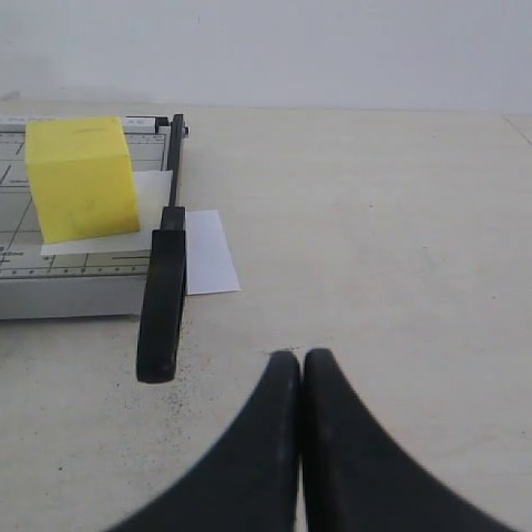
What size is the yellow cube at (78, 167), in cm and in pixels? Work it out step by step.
Physical size ≈ 8.1 cm
Opposite edges: (72, 118), (88, 236)
Size in pixels = sqrt((88 - 72)^2 + (236 - 118)^2) = 119 px
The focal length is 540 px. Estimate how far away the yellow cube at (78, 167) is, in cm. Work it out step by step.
Depth = focal length * physical size / size in pixels = 540 * 8.1 / 119 = 36.8 cm
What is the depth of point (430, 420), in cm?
31.6
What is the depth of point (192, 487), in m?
0.069
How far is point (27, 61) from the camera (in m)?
0.610
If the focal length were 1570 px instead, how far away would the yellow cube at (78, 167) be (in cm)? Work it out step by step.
Depth = focal length * physical size / size in pixels = 1570 * 8.1 / 119 = 106.9 cm
